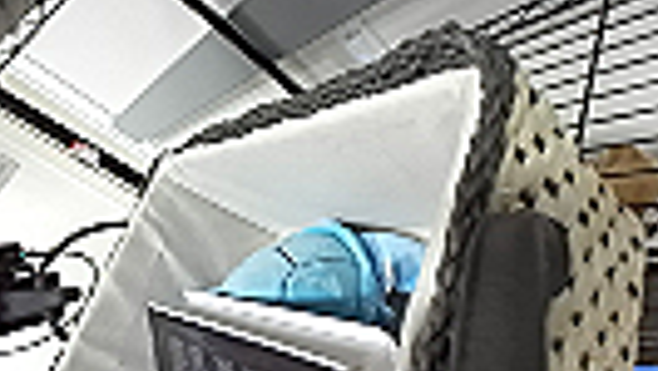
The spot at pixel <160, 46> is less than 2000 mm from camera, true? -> yes
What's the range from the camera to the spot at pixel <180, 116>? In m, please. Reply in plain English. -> From the lens, the spot at pixel <180, 116> is about 1.220 m away.
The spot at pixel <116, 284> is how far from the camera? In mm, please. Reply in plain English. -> In this image, the depth of the spot at pixel <116, 284> is roughly 411 mm.
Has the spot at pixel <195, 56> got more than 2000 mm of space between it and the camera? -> no
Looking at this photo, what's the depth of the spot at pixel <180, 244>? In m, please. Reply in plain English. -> The range from the camera to the spot at pixel <180, 244> is 0.448 m.
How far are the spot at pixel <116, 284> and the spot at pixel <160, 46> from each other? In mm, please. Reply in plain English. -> The vector from the spot at pixel <116, 284> to the spot at pixel <160, 46> has a length of 739 mm.
